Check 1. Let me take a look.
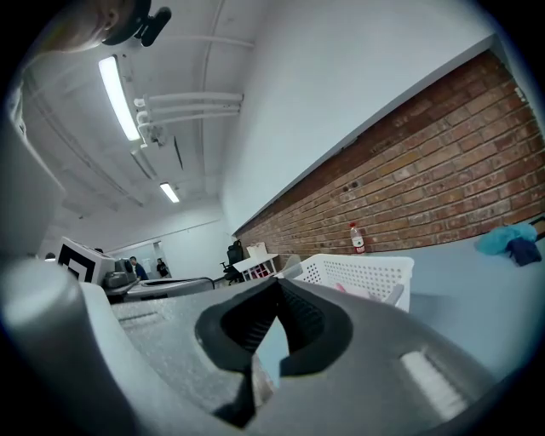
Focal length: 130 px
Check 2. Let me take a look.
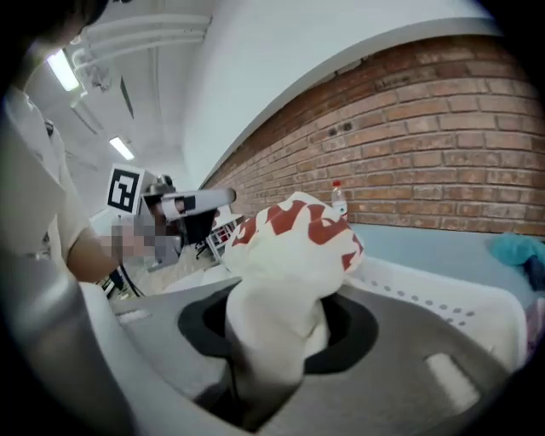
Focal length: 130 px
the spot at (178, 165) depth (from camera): 3.22m
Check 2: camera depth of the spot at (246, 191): 1.31m
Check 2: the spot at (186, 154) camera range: 2.50m
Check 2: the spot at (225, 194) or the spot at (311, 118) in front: the spot at (225, 194)
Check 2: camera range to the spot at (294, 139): 0.65m
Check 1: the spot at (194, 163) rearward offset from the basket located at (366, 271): 2.41m
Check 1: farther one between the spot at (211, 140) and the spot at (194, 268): the spot at (194, 268)
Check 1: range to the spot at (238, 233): 3.85m
